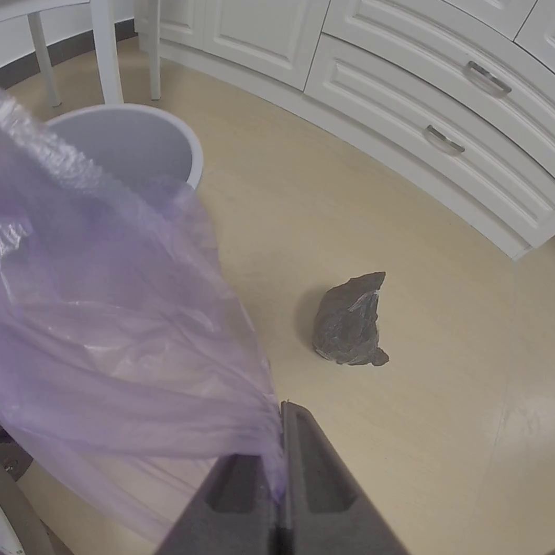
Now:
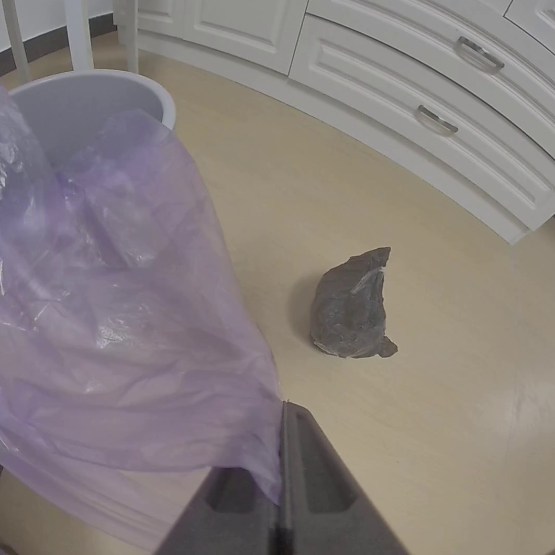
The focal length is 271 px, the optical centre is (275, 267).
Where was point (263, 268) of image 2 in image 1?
[274, 280]
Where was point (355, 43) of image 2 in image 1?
[368, 63]
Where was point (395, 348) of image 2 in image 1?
[386, 358]
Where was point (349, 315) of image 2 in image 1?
[345, 330]
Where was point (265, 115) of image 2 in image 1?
[280, 130]
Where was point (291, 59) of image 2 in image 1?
[306, 75]
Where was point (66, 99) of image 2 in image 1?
[100, 128]
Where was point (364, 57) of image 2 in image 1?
[376, 77]
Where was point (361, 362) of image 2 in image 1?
[356, 368]
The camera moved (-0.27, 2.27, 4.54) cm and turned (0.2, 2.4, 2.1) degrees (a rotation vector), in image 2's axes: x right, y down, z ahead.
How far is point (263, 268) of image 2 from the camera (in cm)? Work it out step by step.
Same point in image 1: (274, 280)
Lens distortion: small
Without the rotation = (274, 280) rotated by (-0.2, -2.4, -2.1) degrees = (263, 281)
Shift in y = 281 - 268 = 13 px
Pixels from centre = 281 - 267 = 14 px
Depth = (focal length · move down - pixels from centre · move ahead) / shift = (271 · 2.27 - 14 · 4.54) / 13 = (615.17 - 63.56) / 13 = 551.61 / 13 = 42.4 cm
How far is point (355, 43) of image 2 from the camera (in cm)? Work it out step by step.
Same point in image 1: (368, 63)
Lens distortion: too large to triangulate
Depth ≈ 50.8 cm
